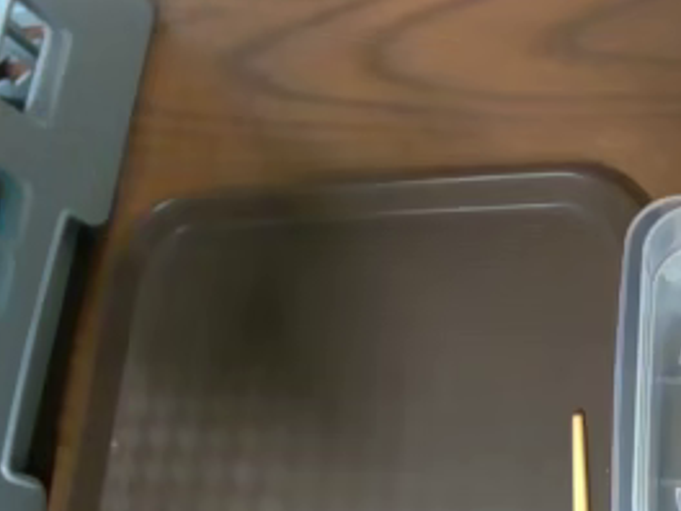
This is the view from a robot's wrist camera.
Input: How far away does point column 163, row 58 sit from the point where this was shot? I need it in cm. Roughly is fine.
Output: 56 cm.
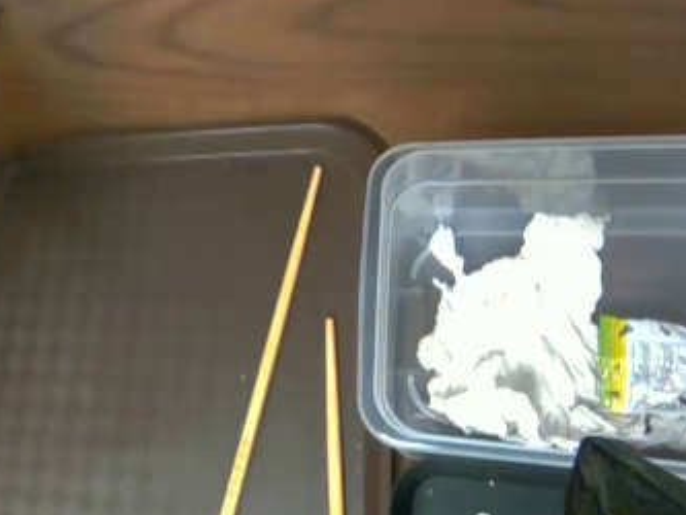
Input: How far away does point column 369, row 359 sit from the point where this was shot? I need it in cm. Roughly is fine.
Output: 28 cm.
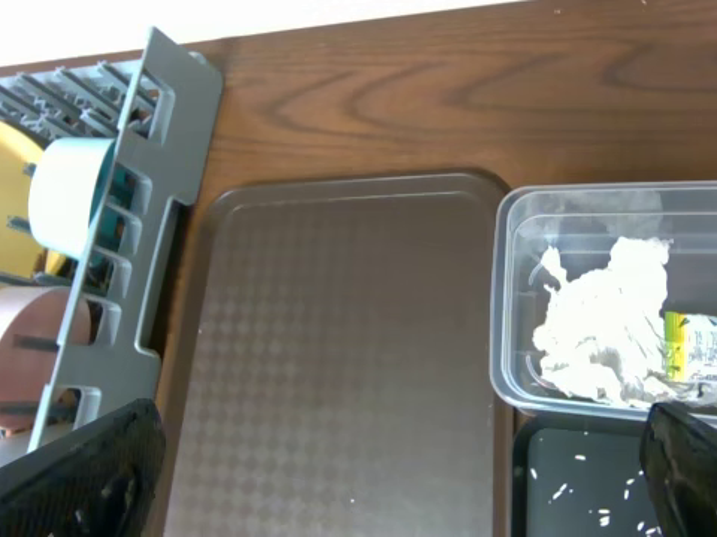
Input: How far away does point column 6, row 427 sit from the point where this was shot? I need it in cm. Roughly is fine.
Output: 39 cm.
